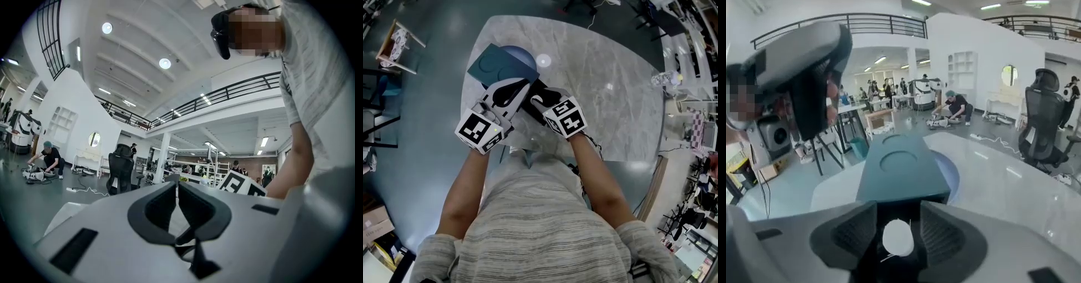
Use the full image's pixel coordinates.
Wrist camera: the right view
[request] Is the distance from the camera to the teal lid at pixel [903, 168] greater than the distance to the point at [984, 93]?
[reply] no
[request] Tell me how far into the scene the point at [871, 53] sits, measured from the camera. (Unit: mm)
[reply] 3950
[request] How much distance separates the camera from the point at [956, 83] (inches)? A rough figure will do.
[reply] 148
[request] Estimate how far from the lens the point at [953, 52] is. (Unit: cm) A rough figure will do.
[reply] 332
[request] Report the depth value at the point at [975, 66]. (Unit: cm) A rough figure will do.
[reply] 294
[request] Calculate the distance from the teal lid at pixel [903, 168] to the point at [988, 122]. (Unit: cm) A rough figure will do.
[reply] 335
